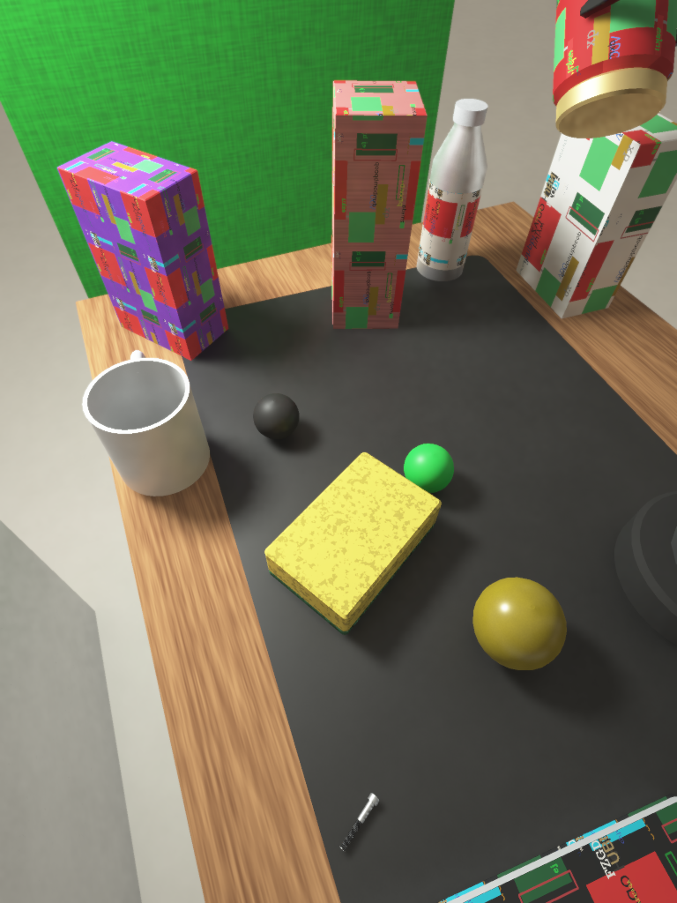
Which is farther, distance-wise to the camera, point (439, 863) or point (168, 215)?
point (168, 215)

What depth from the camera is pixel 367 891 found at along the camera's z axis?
26.9 cm

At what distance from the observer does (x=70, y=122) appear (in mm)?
638

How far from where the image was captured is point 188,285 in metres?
0.46

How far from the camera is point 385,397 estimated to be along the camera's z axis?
484mm

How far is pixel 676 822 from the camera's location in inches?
10.35

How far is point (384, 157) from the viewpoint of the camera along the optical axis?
405 mm

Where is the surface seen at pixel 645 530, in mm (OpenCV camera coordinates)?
(219, 56, 362)

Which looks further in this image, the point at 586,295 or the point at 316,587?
the point at 586,295

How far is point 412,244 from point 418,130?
0.26 metres

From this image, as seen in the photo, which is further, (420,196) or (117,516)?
(117,516)

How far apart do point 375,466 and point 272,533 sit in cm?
9.6

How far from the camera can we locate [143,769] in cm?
92.8

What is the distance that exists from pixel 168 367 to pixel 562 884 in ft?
1.29

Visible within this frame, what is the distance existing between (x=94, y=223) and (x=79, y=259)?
389 millimetres

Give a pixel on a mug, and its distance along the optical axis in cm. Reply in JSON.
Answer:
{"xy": [143, 404], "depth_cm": 42.7}

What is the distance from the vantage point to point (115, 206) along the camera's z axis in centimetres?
40.3

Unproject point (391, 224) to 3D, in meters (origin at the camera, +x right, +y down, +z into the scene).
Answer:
(0.047, -0.201, 0.450)
